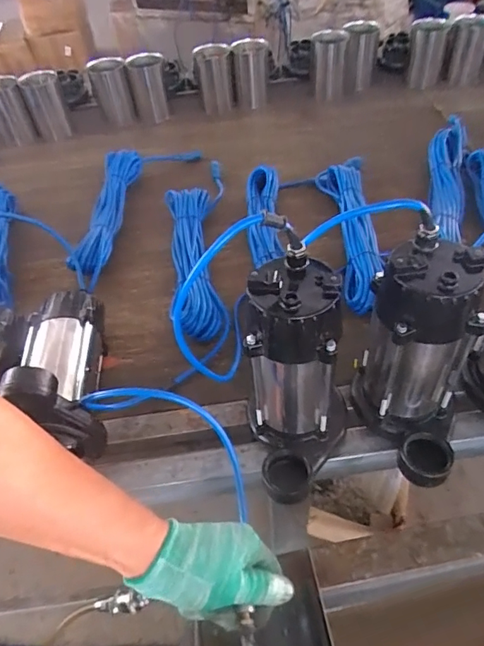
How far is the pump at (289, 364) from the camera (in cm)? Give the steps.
Endpoints: (288, 255), (299, 502)
Physical span ~ 25.8 cm
Apparent span = sqrt((299 - 288)**2 + (502 - 255)**2) = 247 px
Focal length ~ 470 px
Distance from the camera = focal length * physical span / apparent span = 470 * 25.8 / 247 = 49.1 cm
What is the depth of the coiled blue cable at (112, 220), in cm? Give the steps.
Endpoints: (199, 151), (87, 288)
Physical span ~ 33.4 cm
Apparent span = sqrt((199 - 87)**2 + (288 - 151)**2) = 177 px
Distance from the camera = focal length * physical span / apparent span = 470 * 33.4 / 177 = 88.7 cm
